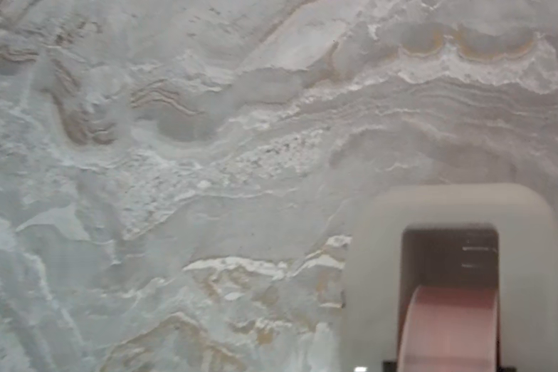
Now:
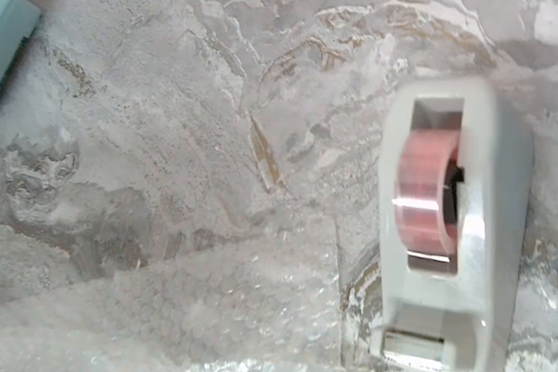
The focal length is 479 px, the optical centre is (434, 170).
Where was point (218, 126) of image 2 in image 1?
out of view
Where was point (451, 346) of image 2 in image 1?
out of view
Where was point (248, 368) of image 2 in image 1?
out of view
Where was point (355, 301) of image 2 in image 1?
out of view
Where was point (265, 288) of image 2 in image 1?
out of view
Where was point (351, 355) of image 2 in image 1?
out of view
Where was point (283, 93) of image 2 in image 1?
out of view
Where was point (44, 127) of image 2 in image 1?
out of view
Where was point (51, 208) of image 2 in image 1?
out of view
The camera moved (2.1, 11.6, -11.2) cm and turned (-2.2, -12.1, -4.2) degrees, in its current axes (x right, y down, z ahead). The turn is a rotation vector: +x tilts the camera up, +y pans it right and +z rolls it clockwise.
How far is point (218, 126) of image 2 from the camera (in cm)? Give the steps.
Match in image 1: out of view, so can't triangulate
Estimated depth ≈ 32.2 cm
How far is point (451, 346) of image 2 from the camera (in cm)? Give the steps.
Match in image 1: out of view, so can't triangulate
Estimated depth ≈ 18.4 cm
